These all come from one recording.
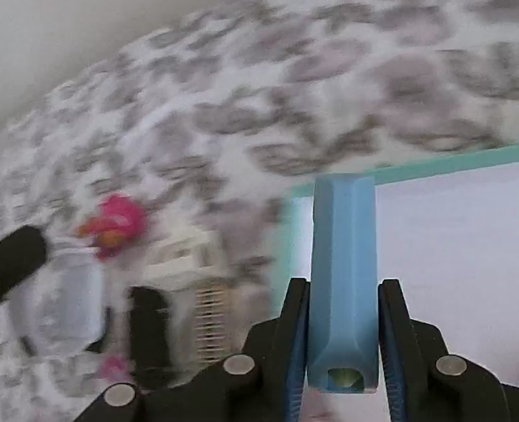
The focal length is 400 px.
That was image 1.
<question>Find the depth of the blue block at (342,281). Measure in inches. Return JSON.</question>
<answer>{"estimate_in": 4.2}</answer>
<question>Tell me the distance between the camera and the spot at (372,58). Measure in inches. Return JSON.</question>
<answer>{"estimate_in": 10.8}</answer>
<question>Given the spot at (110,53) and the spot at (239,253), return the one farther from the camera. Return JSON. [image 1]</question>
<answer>{"estimate": "spot at (110,53)"}</answer>
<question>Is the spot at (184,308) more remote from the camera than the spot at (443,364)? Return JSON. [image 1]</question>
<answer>{"estimate": true}</answer>
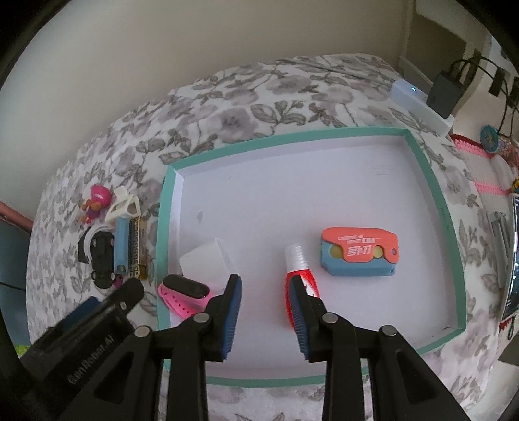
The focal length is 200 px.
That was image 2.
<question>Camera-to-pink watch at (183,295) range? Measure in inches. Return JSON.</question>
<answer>{"estimate_in": 5.6}</answer>
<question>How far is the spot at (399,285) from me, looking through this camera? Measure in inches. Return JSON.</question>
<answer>{"estimate_in": 5.9}</answer>
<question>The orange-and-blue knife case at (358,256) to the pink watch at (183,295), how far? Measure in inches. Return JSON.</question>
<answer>{"estimate_in": 5.6}</answer>
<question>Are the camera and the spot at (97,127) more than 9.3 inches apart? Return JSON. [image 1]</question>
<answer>{"estimate": true}</answer>
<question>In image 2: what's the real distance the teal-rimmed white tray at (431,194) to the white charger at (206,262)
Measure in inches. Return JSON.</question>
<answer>{"estimate_in": 9.4}</answer>
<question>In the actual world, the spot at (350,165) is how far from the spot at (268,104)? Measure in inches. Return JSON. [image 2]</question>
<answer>{"estimate_in": 5.9}</answer>
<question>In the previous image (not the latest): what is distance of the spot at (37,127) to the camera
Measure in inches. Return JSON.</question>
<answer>{"estimate_in": 22.5}</answer>
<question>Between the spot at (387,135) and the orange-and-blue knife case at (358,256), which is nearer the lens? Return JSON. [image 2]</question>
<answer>{"estimate": "orange-and-blue knife case at (358,256)"}</answer>
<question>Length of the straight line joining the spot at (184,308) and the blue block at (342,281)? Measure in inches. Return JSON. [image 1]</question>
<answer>{"estimate_in": 7.8}</answer>
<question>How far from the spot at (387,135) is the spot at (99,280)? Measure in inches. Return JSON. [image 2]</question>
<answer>{"estimate_in": 15.6}</answer>
